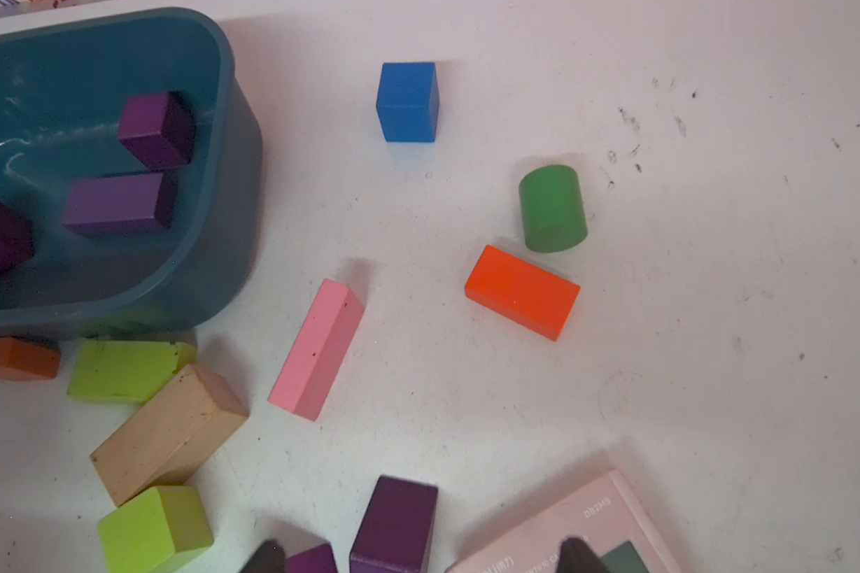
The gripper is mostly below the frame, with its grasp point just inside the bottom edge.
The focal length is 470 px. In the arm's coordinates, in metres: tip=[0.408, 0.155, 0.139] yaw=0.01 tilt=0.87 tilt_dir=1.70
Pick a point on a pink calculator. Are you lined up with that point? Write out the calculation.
Pink calculator: at (627, 512)
Spot straight below the gripper: (460, 539)
Error right in the image: about 0.068 m
Error up in the image: about 0.011 m
Image right, in the arm's axes = (cos(yaw), sin(yaw)) = (cos(0.01), sin(0.01)) = (1.000, 0.010)
Image up, in the arm's axes = (-sin(yaw), cos(yaw)) = (-0.010, 1.000)
Move = error right * image right + error up * image up = 0.068 * (1.000, 0.010) + 0.011 * (-0.010, 1.000) = (0.068, 0.012) m
Target = tip + move = (0.408, 0.155) + (0.068, 0.012) = (0.476, 0.167) m
Distance to move = sqrt(0.068^2 + 0.012^2) = 0.069 m
Lined up (within 0.02 m)? 0.069 >= 0.02, so no
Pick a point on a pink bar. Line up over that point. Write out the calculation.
Pink bar: at (318, 348)
Spot straight below the gripper: (460, 539)
Error right in the image: about -0.063 m
Error up in the image: about 0.076 m
Image right, in the arm's axes = (cos(yaw), sin(yaw)) = (cos(0.01), sin(0.01)) = (1.000, 0.010)
Image up, in the arm's axes = (-sin(yaw), cos(yaw)) = (-0.010, 1.000)
Move = error right * image right + error up * image up = -0.063 * (1.000, 0.010) + 0.076 * (-0.010, 1.000) = (-0.064, 0.075) m
Target = tip + move = (0.408, 0.155) + (-0.064, 0.075) = (0.344, 0.230) m
Distance to move = sqrt((-0.064)^2 + 0.075^2) = 0.099 m
Lined up before the move (within 0.02 m)? 0.099 >= 0.02, so no
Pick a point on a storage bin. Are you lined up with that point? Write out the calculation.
Storage bin: at (220, 229)
Spot straight below the gripper: (460, 539)
Error right in the image: about -0.110 m
Error up in the image: about 0.127 m
Image right, in the arm's axes = (cos(yaw), sin(yaw)) = (cos(0.01), sin(0.01)) = (1.000, 0.010)
Image up, in the arm's axes = (-sin(yaw), cos(yaw)) = (-0.010, 1.000)
Move = error right * image right + error up * image up = -0.110 * (1.000, 0.010) + 0.127 * (-0.010, 1.000) = (-0.111, 0.126) m
Target = tip + move = (0.408, 0.155) + (-0.111, 0.126) = (0.297, 0.281) m
Distance to move = sqrt((-0.111)^2 + 0.126^2) = 0.168 m
Lined up (within 0.02 m)? 0.168 >= 0.02, so no
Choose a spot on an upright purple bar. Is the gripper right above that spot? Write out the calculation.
Upright purple bar: at (393, 557)
Spot straight below the gripper: (460, 539)
Error right in the image: about -0.025 m
Error up in the image: about -0.005 m
Image right, in the arm's axes = (cos(yaw), sin(yaw)) = (cos(0.01), sin(0.01)) = (1.000, 0.010)
Image up, in the arm's axes = (-sin(yaw), cos(yaw)) = (-0.010, 1.000)
Move = error right * image right + error up * image up = -0.025 * (1.000, 0.010) + (-0.005) * (-0.010, 1.000) = (-0.025, -0.005) m
Target = tip + move = (0.408, 0.155) + (-0.025, -0.005) = (0.383, 0.150) m
Distance to move = sqrt((-0.025)^2 + (-0.005)^2) = 0.025 m
Lined up (within 0.02 m)? 0.025 >= 0.02, so no
